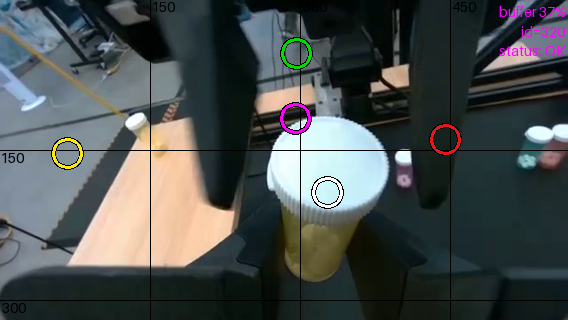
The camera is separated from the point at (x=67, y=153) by 2.562 m.
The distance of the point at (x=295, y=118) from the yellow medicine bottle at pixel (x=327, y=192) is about 0.565 m.
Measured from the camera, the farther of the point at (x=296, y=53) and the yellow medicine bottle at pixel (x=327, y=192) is the point at (x=296, y=53).
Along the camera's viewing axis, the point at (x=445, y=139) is 0.060 m out.
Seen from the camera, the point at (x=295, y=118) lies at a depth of 0.615 m.
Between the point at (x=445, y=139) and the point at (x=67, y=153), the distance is 3.204 m.
